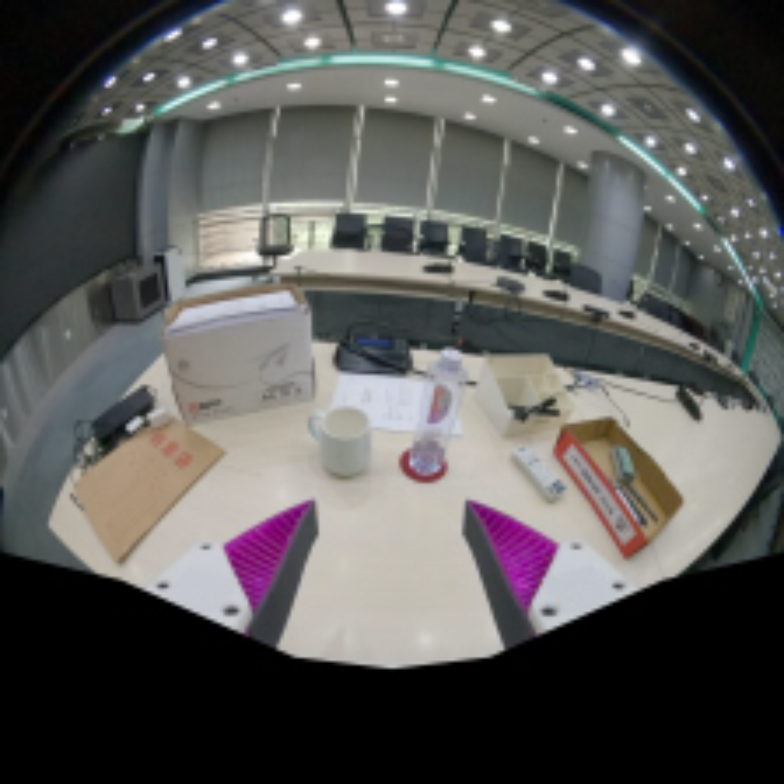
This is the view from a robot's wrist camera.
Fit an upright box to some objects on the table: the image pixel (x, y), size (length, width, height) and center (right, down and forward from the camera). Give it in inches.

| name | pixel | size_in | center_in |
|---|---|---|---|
| white mug | [344, 435] | [3.9, 3.6, 3.9] | [-3.5, 3.6, 20.6] |

